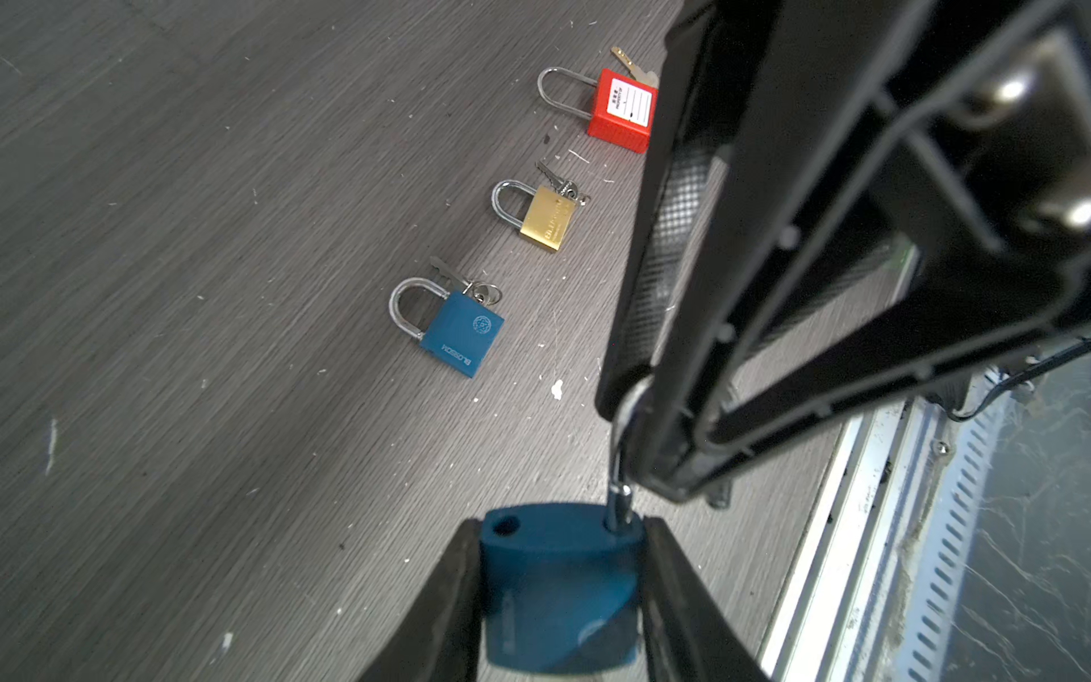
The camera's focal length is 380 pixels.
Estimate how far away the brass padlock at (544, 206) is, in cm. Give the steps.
Physical span ≈ 4.9 cm
Edges: (504, 181), (569, 222)
Span in pixels = √((569 - 504)² + (222 - 181)²) = 77 px
Depth = focal length · physical span / span in pixels = 380 · 4.9 / 77 = 24.2 cm
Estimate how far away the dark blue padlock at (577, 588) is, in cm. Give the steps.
Physical span ≈ 3.4 cm
Edges: (484, 588), (637, 588)
Span in pixels = 637 - 484 = 153 px
Depth = focal length · physical span / span in pixels = 380 · 3.4 / 153 = 8.4 cm
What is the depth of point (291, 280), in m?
0.21
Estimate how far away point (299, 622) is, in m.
0.18
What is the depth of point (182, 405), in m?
0.19
